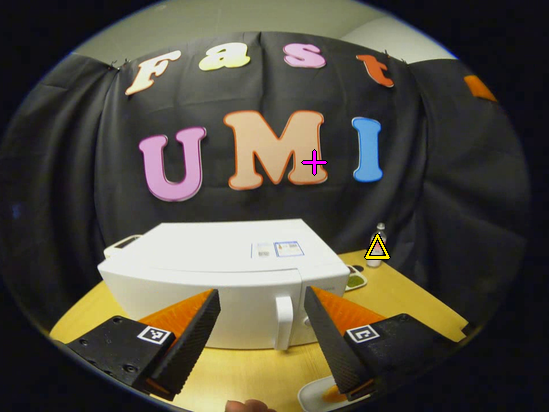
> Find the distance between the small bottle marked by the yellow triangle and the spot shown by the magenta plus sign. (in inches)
I get 16.0 inches.
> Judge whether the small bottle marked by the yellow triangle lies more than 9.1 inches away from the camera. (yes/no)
yes
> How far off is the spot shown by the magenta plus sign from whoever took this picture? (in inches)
I'd estimate 24.1 inches.
